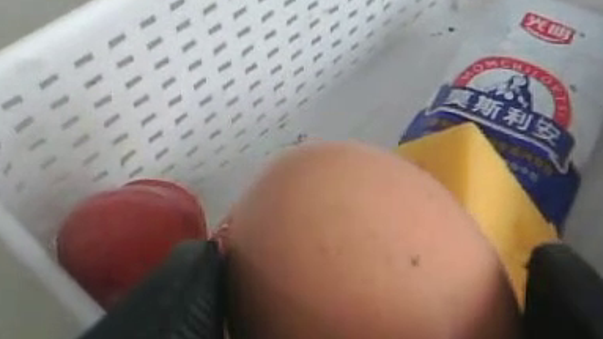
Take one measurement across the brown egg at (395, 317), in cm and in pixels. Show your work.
Physical size ≈ 4.0 cm
Endpoints: (231, 332), (517, 307)
Apparent size = √((517 − 231)² + (332 − 307)²) = 287 px
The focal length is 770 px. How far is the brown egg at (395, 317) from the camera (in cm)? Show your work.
Depth = focal length × physical size ÷ apparent size = 770 × 4.0 ÷ 287 = 10.7 cm
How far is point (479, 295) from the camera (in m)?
0.103
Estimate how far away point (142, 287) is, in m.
0.099
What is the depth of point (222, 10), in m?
0.225
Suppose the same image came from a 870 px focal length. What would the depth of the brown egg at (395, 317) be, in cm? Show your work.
Depth = focal length × physical size ÷ apparent size = 870 × 4.0 ÷ 287 = 12.1 cm
